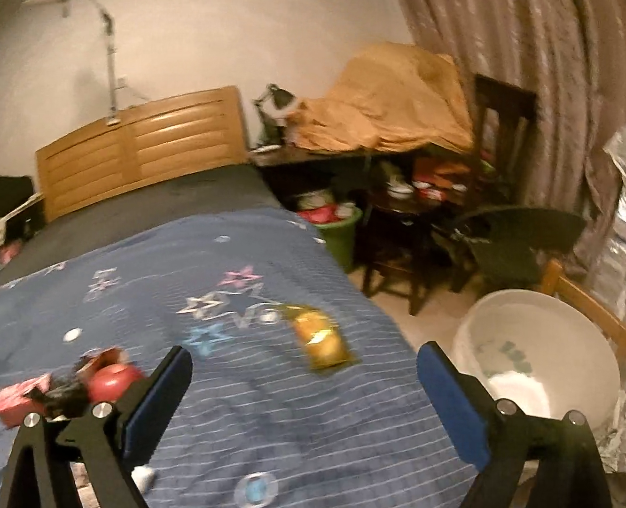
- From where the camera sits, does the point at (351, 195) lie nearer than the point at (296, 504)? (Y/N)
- N.
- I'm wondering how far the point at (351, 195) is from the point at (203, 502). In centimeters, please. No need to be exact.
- 139 centimetres.
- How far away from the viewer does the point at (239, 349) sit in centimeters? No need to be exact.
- 34 centimetres.
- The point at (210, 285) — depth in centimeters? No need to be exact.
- 50 centimetres.
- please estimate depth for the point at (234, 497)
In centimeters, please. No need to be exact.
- 17 centimetres.
